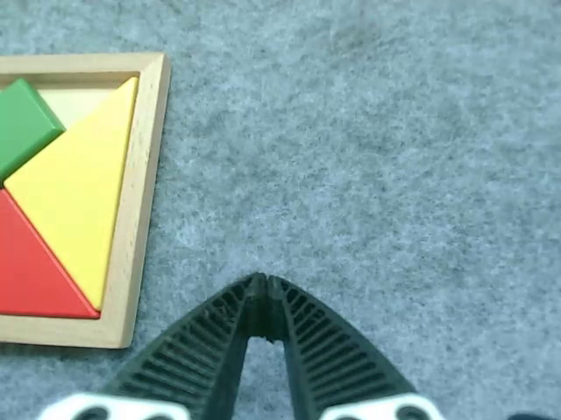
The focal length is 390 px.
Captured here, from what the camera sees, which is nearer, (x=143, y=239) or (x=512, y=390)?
(x=512, y=390)

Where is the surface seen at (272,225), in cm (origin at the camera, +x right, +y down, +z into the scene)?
(-0.7, 0.6, 15.1)

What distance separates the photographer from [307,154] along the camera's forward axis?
0.156 m

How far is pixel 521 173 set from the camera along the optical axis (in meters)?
0.145

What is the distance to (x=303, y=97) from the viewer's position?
0.163 metres

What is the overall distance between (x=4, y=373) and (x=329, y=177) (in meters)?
0.142

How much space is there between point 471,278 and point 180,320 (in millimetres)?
99

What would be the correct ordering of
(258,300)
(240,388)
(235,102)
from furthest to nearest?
(235,102)
(240,388)
(258,300)

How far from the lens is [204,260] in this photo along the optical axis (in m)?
0.150

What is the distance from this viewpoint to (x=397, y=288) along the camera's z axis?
141 mm

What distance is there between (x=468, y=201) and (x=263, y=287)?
0.083 m

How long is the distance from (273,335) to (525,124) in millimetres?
121

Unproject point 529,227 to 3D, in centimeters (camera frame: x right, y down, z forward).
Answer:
(8.4, 0.6, 14.1)

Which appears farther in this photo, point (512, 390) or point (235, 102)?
point (235, 102)

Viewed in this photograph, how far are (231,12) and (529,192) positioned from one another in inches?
5.65

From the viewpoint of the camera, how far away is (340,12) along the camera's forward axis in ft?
0.565

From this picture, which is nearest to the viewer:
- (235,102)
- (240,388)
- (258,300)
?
(258,300)

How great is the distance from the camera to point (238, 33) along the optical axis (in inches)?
6.86

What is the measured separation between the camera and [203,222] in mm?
154

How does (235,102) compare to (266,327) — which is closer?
(266,327)

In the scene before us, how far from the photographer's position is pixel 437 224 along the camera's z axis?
0.145 m

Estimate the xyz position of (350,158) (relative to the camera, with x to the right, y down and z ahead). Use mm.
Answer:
(23, -20, 155)

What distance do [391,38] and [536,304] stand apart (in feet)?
0.382
